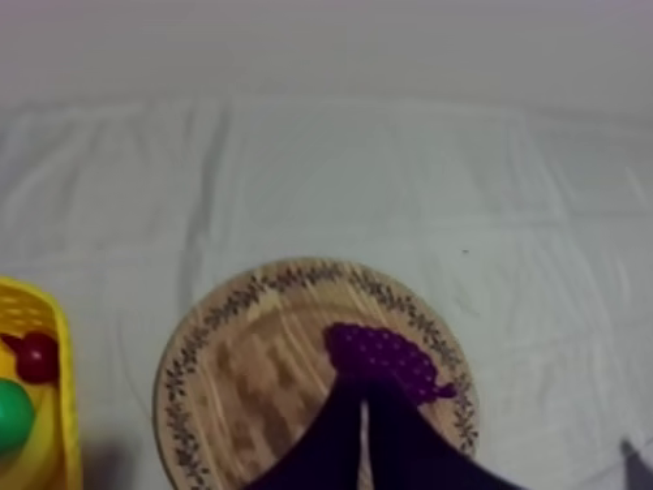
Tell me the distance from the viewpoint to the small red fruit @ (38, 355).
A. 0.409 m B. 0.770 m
A.
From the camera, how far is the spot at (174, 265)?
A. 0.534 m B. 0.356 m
A.
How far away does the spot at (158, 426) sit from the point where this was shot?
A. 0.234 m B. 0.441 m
B.
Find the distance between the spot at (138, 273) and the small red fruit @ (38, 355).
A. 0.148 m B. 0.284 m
A.
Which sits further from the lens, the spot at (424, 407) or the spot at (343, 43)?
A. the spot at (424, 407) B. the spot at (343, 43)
B.
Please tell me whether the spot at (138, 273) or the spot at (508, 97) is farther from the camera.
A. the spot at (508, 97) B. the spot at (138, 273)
A.
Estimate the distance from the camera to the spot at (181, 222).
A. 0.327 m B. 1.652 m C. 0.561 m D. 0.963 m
C.
